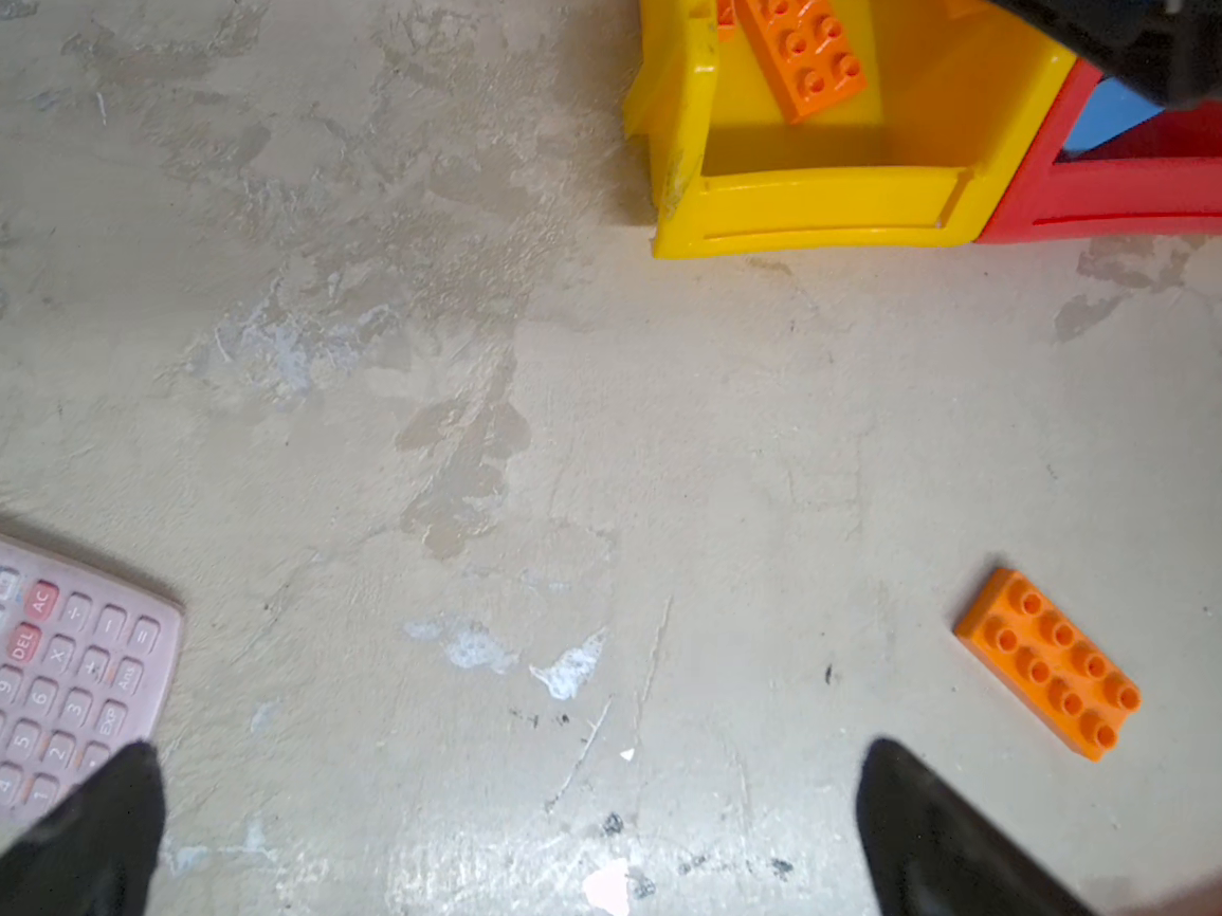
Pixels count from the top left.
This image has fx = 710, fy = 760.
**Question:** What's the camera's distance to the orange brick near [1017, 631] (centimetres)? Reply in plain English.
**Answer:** In camera coordinates, the orange brick near [1017, 631] has a depth of 26.2 cm.

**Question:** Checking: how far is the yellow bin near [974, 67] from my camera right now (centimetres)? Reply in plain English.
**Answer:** Measured from the camera, the yellow bin near [974, 67] is 24.1 cm away.

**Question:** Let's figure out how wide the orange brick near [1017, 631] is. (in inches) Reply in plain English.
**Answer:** The orange brick near [1017, 631] has a width of 1.2 in.

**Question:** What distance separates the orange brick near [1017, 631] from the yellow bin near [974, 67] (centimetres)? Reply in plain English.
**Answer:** The distance separating the orange brick near [1017, 631] and the yellow bin near [974, 67] is roughly 19.0 cm.

